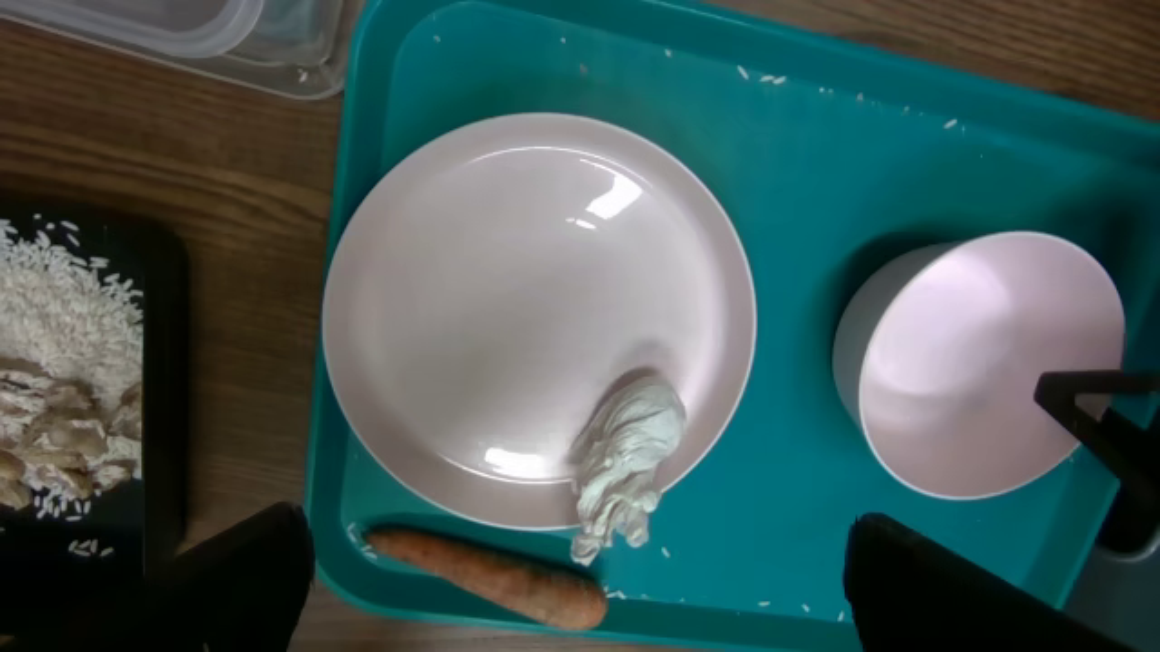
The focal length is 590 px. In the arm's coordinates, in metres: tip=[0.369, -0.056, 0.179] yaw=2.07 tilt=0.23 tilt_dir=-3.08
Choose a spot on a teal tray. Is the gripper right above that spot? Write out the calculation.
Teal tray: at (867, 154)
Where the gripper would land: (539, 307)
Error right in the image ≈ 0.149 m
Error up in the image ≈ 0.069 m
Image right, in the arm's axes = (cos(yaw), sin(yaw)) = (cos(2.07), sin(2.07)) = (-0.479, 0.878)
Image up, in the arm's axes = (-sin(yaw), cos(yaw)) = (-0.878, -0.479)
Move = error right * image right + error up * image up = 0.149 * (-0.479, 0.878) + 0.069 * (-0.878, -0.479) = (-0.132, 0.098) m
New position = tip + move = (0.369, -0.056) + (-0.132, 0.098) = (0.237, 0.042) m
Length of the move = sqrt((-0.132)^2 + 0.098^2) = 0.164 m
Lined up (within 0.02 m)? 0.164 >= 0.02, so no
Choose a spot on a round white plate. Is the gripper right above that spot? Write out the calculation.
Round white plate: at (537, 278)
Where the gripper would land: (539, 307)
Error right in the image ≈ -0.001 m
Error up in the image ≈ 0.013 m
Image right, in the arm's axes = (cos(yaw), sin(yaw)) = (cos(2.07), sin(2.07)) = (-0.479, 0.878)
Image up, in the arm's axes = (-sin(yaw), cos(yaw)) = (-0.878, -0.479)
Move = error right * image right + error up * image up = -0.001 * (-0.479, 0.878) + 0.013 * (-0.878, -0.479) = (-0.011, -0.007) m
New position = tip + move = (0.369, -0.056) + (-0.011, -0.007) = (0.358, -0.063) m
Length of the move = sqrt((-0.011)^2 + (-0.007)^2) = 0.013 m
Lined up (within 0.02 m)? 0.013 < 0.02, so yes
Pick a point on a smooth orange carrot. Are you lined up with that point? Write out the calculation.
Smooth orange carrot: at (550, 594)
Where the gripper would land: (539, 307)
Error right in the image ≈ 0.004 m
Error up in the image ≈ -0.141 m
Image right, in the arm's axes = (cos(yaw), sin(yaw)) = (cos(2.07), sin(2.07)) = (-0.479, 0.878)
Image up, in the arm's axes = (-sin(yaw), cos(yaw)) = (-0.878, -0.479)
Move = error right * image right + error up * image up = 0.004 * (-0.479, 0.878) + (-0.141) * (-0.878, -0.479) = (0.122, 0.071) m
New position = tip + move = (0.369, -0.056) + (0.122, 0.071) = (0.491, 0.015) m
Length of the move = sqrt(0.122^2 + 0.071^2) = 0.141 m
Lined up (within 0.02 m)? 0.141 >= 0.02, so no
